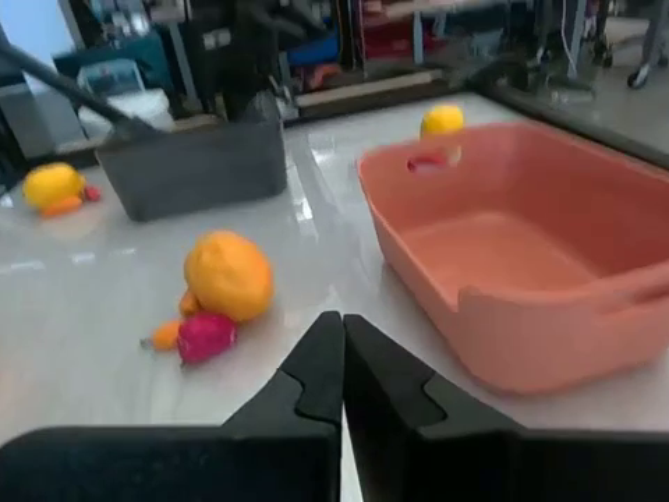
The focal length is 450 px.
direct distance the surface at (169, 45)–the surface at (94, 402) ... 238 cm.
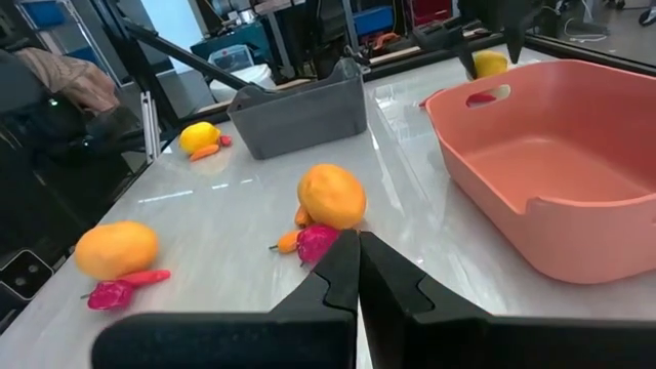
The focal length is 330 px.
direct distance the surface at (628, 234)–the surface at (481, 21) ... 32 cm.
